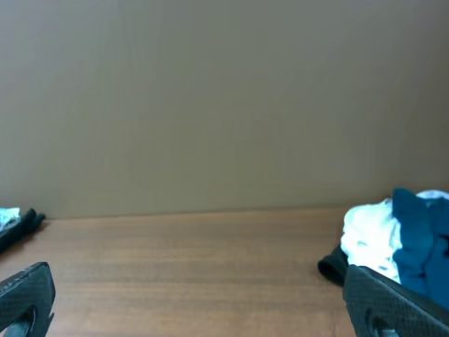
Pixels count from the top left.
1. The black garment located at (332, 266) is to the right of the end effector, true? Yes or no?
Yes.
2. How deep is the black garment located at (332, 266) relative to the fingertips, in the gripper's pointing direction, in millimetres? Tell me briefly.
Something like 247 millimetres.
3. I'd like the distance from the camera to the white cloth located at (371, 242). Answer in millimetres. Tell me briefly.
Maybe 446 millimetres.
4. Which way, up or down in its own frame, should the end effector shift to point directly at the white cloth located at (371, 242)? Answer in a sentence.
In the tool frame, pointing straight at the white cloth located at (371, 242) requires the gripper to move down.
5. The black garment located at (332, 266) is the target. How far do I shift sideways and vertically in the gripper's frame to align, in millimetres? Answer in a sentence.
You'd move 171 millimetres to the right and 221 millimetres down.
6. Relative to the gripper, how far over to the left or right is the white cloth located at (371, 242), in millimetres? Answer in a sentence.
I'd say 244 millimetres to the right.
